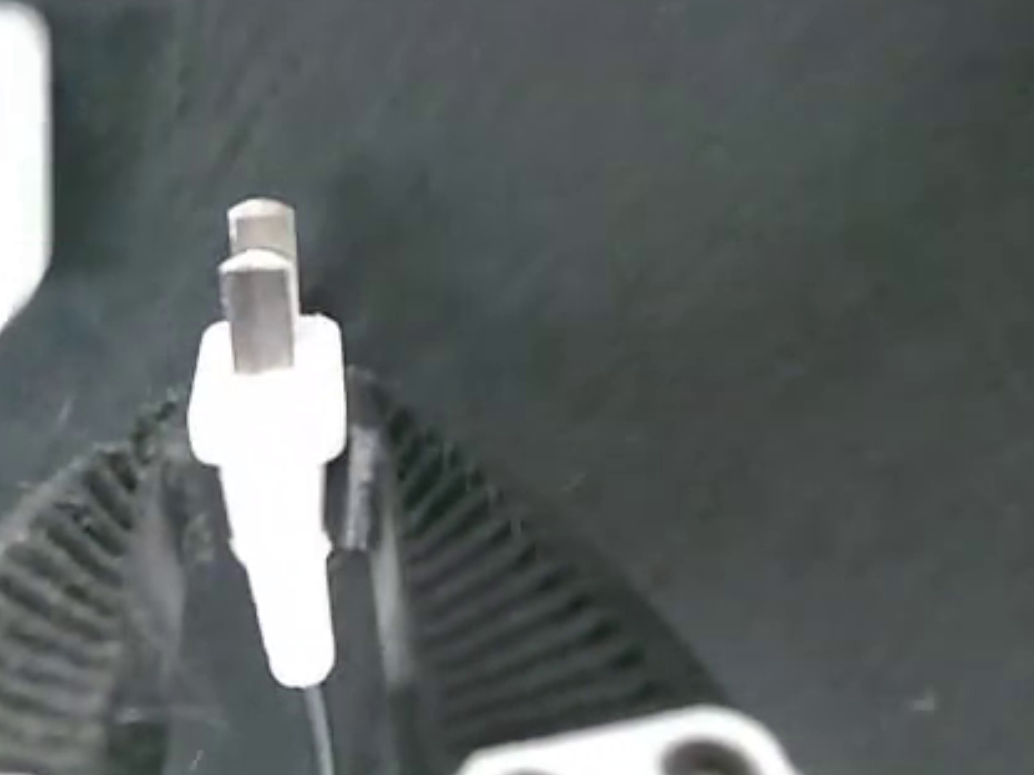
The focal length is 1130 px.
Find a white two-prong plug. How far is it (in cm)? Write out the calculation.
Pixel: (270, 424)
Edges: (190, 443), (345, 443)
Size in pixels = 345 - 190 = 155 px
Real size ~ 1.6 cm
Distance = focal length * real size / size in pixels = 1130 * 1.6 / 155 = 11.7 cm
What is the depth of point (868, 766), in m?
0.154
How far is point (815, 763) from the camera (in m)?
0.153
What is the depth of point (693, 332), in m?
0.136
